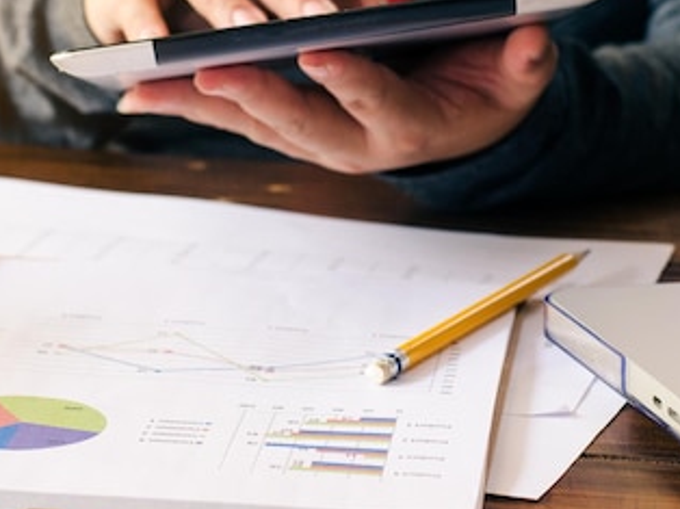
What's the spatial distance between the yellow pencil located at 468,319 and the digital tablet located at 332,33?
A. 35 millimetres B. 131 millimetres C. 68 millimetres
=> B
